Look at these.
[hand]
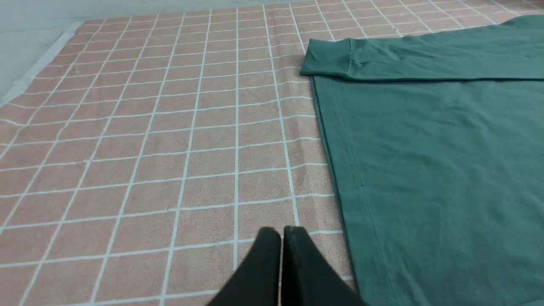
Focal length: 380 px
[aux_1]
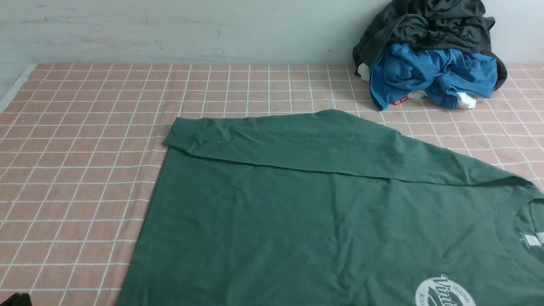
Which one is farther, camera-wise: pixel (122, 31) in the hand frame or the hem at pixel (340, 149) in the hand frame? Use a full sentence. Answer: Of pixel (122, 31) in the hand frame and the hem at pixel (340, 149) in the hand frame, the more distant from the viewpoint is pixel (122, 31) in the hand frame.
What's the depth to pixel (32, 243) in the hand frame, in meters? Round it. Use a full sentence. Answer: Along the camera's viewing axis, pixel (32, 243) in the hand frame is 0.30 m out.
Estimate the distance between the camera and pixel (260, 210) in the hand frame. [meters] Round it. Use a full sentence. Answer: In camera coordinates, pixel (260, 210) in the hand frame has a depth of 0.31 m.
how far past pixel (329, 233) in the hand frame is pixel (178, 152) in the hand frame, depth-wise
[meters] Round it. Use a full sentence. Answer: The difference in camera distance, pixel (178, 152) in the hand frame minus pixel (329, 233) in the hand frame, is 0.09 m.
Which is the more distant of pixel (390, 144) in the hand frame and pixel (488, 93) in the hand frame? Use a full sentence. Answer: Of pixel (390, 144) in the hand frame and pixel (488, 93) in the hand frame, the more distant from the viewpoint is pixel (488, 93) in the hand frame.
